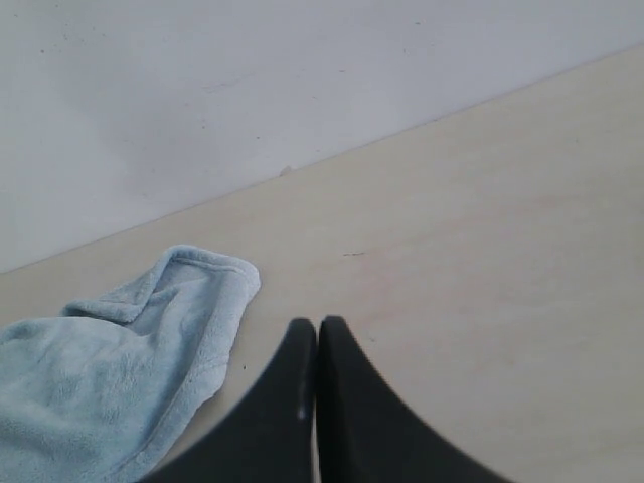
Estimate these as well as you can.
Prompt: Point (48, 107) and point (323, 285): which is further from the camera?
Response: Point (48, 107)

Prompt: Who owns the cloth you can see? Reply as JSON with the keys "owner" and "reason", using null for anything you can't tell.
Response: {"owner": null, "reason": "The photo doesn't show who owns the cloth."}

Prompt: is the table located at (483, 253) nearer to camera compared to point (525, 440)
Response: No

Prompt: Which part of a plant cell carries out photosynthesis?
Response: The chloroplast

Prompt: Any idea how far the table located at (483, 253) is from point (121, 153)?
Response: 0.555 m

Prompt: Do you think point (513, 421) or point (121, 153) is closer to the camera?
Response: Point (513, 421)

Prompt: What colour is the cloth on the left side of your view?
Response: Pale blue-grey

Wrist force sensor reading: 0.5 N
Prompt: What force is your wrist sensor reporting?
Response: My wrist sensor is reporting a force of 0.5 N.

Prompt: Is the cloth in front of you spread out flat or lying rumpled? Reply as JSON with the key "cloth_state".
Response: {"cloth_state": "rumpled"}

